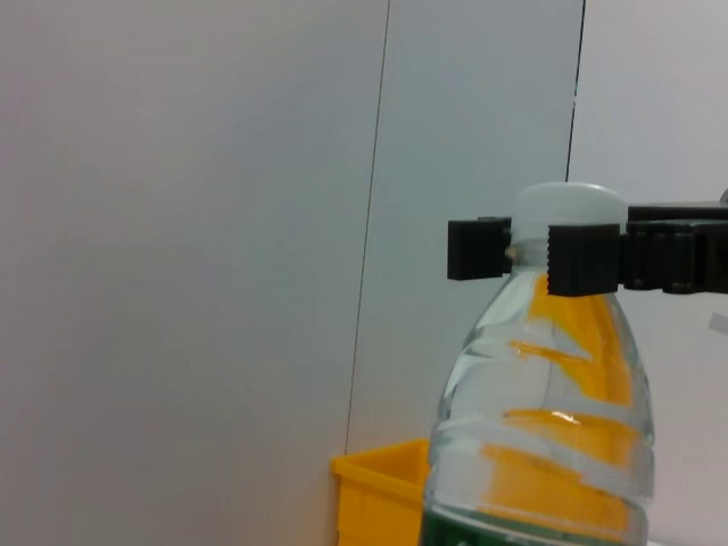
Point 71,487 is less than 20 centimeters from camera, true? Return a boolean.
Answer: false
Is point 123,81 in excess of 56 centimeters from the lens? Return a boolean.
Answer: false
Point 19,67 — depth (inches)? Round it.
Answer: roughly 14 inches
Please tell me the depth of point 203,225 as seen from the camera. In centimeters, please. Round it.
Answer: roughly 46 centimeters
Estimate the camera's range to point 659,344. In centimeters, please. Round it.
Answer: roughly 84 centimeters
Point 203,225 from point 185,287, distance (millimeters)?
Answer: roughly 42 millimeters
